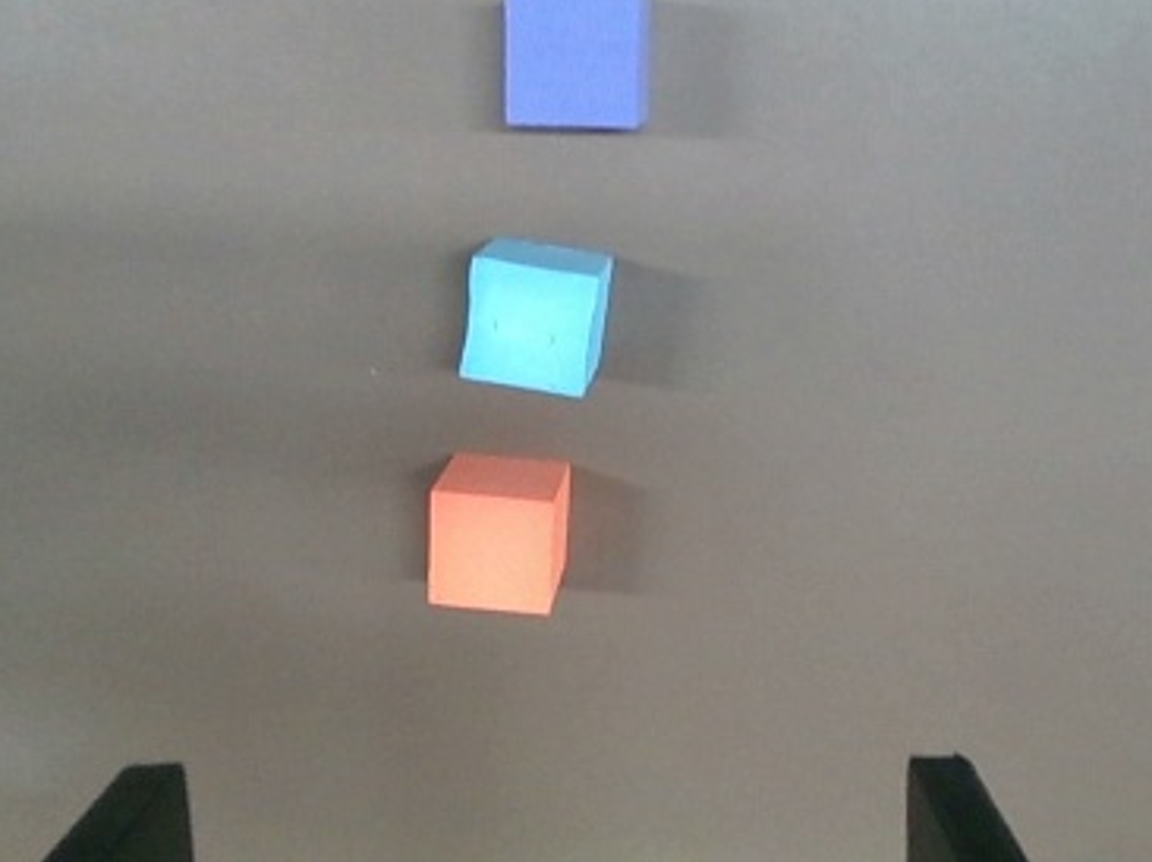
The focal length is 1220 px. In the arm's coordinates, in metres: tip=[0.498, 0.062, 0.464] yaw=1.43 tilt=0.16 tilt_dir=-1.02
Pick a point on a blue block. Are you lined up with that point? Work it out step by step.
Blue block: pixel (536, 294)
Going straight down, the gripper lands at: (714, 257)
Gap right in the image: about -0.079 m
Gap up in the image: about -0.007 m
Image right, in the arm's axes = (cos(yaw), sin(yaw)) = (cos(1.43), sin(1.43)) = (0.140, 0.990)
Image up, in the arm's axes = (-sin(yaw), cos(yaw)) = (-0.990, 0.140)
Move = gap right * image right + gap up * image up = -0.079 * (0.140, 0.990) + (-0.007) * (-0.990, 0.140) = (-0.004, -0.079) m
New position = tip + move = (0.498, 0.062) + (-0.004, -0.079) = (0.494, -0.017) m
Length of the move = sqrt((-0.004)^2 + (-0.079)^2) = 0.079 m
Lined up (within 0.02 m)? 0.079 >= 0.02, so no
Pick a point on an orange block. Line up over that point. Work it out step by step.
Orange block: pixel (492, 504)
Going straight down, the gripper lands at: (714, 257)
Gap right in the image: about -0.106 m
Gap up in the image: about -0.115 m
Image right, in the arm's axes = (cos(yaw), sin(yaw)) = (cos(1.43), sin(1.43)) = (0.140, 0.990)
Image up, in the arm's axes = (-sin(yaw), cos(yaw)) = (-0.990, 0.140)
Move = gap right * image right + gap up * image up = -0.106 * (0.140, 0.990) + (-0.115) * (-0.990, 0.140) = (0.099, -0.121) m
New position = tip + move = (0.498, 0.062) + (0.099, -0.121) = (0.597, -0.059) m
Length of the move = sqrt(0.099^2 + (-0.121)^2) = 0.156 m
Lined up to begin with (within 0.02 m)? 0.156 >= 0.02, so no
